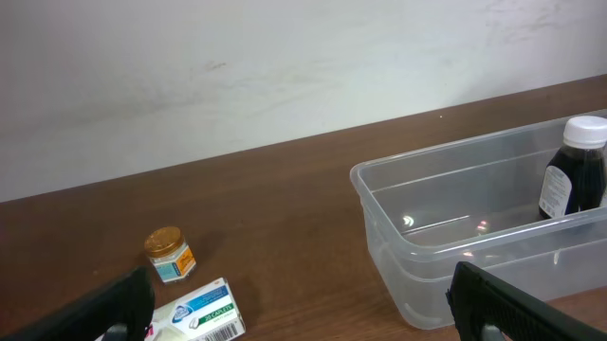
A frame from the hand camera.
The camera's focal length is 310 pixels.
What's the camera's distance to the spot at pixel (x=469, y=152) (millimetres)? Its depth is about 315mm.
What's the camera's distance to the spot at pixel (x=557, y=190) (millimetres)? Its depth is about 300mm.
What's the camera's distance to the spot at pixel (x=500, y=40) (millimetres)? Its depth is about 616mm.
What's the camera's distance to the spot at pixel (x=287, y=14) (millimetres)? Its depth is about 522mm.
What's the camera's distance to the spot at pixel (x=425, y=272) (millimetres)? Its depth is about 206mm.
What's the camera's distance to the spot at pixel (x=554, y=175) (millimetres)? Its depth is about 301mm.
